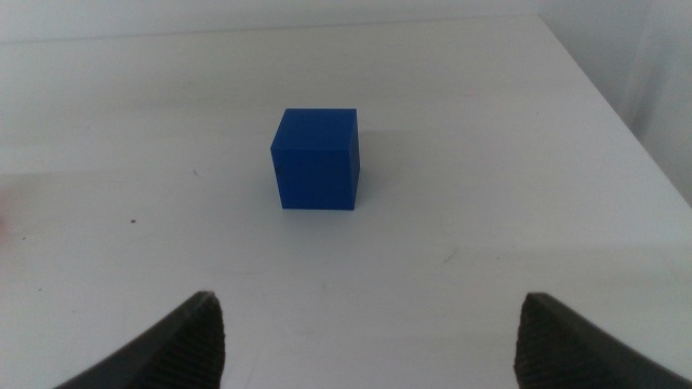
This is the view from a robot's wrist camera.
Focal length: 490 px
Is it a move to the right to line the TCP up with the blue cube? (Y/N) Answer: N
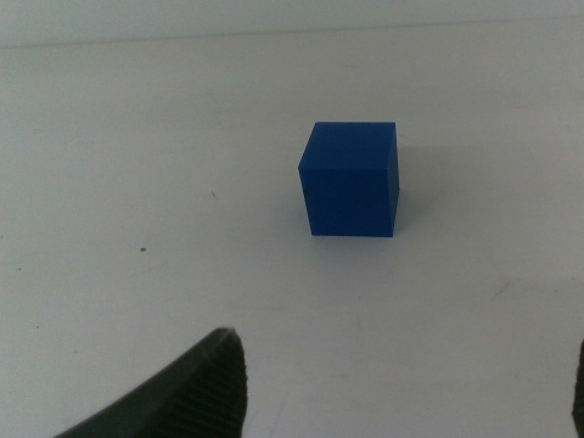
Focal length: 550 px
Is it a move to the right to line the TCP up with the blue cube at column 348, row 179? (Y/N) Answer: N
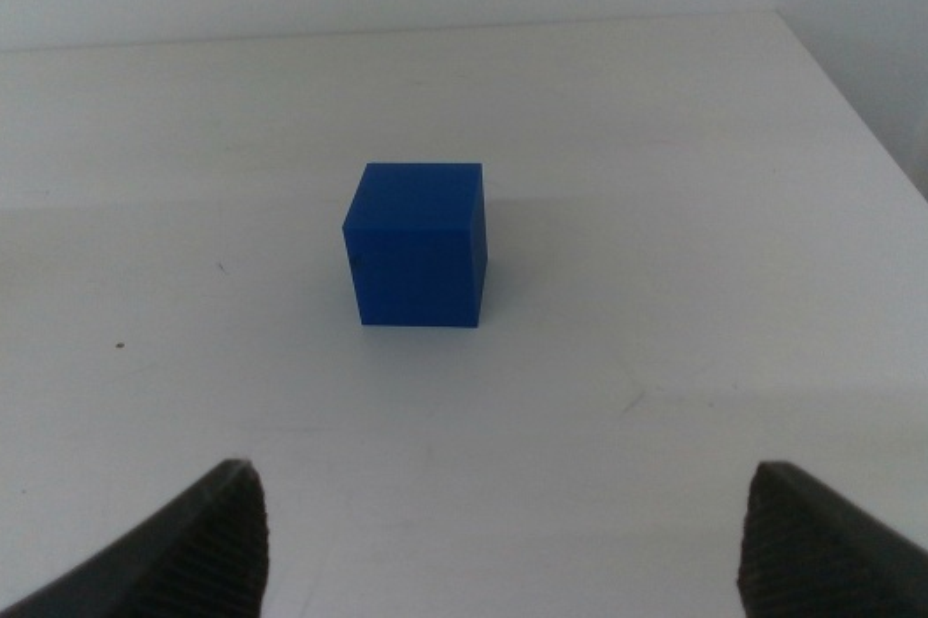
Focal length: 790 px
Is it a move to the right to line the TCP up with the blue cube? (Y/N) Answer: N
